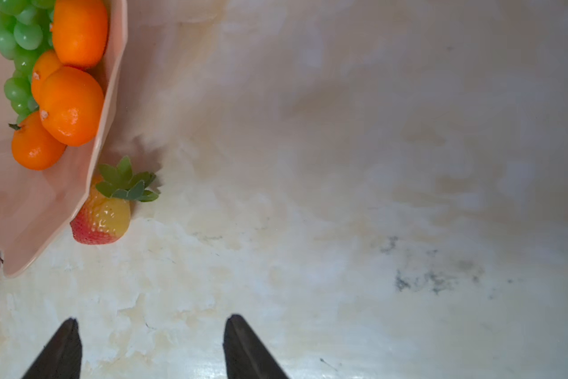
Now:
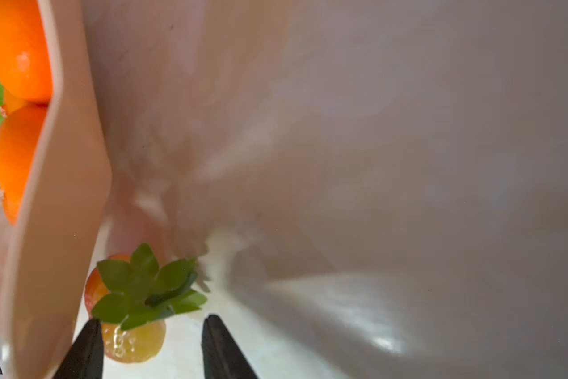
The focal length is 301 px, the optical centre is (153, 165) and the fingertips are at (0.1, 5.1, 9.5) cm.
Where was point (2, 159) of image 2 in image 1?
[58, 88]
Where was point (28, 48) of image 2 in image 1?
[85, 33]
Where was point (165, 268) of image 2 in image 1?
[135, 176]
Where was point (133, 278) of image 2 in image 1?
[117, 178]
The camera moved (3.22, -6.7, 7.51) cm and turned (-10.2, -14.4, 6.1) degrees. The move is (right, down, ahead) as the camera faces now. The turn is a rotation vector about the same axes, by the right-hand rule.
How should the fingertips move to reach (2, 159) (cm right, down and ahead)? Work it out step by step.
Match in image 1: (58, 88)
Lens distortion: small
Corrected for the turn = (58, 88) rotated by (10.2, 14.4, -6.1) degrees = (123, 40)
Shift in x = 123 - 2 = 121 px
Pixels from centre = 123 - 153 = -30 px
Depth = (focal length * move right - pixels from centre * move ahead) / shift = (301 * 3.22 - (-30) * 7.51) / 121 = (969.22 - (-225.3)) / 121 = 1194.52 / 121 = 9.9 cm
Right of the camera = (x - centre x) * depth / focal length = (2 - 153) * 9.9 / 301 = -5.0 cm
Down from the camera = (y - centre y) * depth / focal length = (159 - 165) * 9.9 / 301 = -0.2 cm
Offset = (right, down, depth) - fingertips = (-5.0, -0.2, 9.9) - (0.1, 5.1, 9.5) = (-5.1, -5.3, 0.4) cm
Is that point where the fingertips would close? no
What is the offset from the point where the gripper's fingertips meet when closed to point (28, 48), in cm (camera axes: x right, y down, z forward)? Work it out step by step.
Match in image 1: (85, 33)
Lens distortion: small
Corrected for the turn = (85, 33) rotated by (10.2, 14.4, -6.1) degrees = (142, -27)
Shift in x = 142 - 28 = 114 px
Pixels from centre = 142 - 153 = -11 px
Depth = (focal length * move right - pixels from centre * move ahead) / shift = (301 * 3.22 - (-11) * 7.51) / 114 = (969.22 - (-82.61)) / 114 = 1051.83 / 114 = 9.2 cm
Right of the camera ~ -3.8 cm
Down from the camera ~ -3.3 cm
Offset = (right, down, depth) - fingertips = (-3.8, -3.3, 9.2) - (0.1, 5.1, 9.5) = (-3.9, -8.4, -0.3) cm
Is that point where the fingertips would close? no
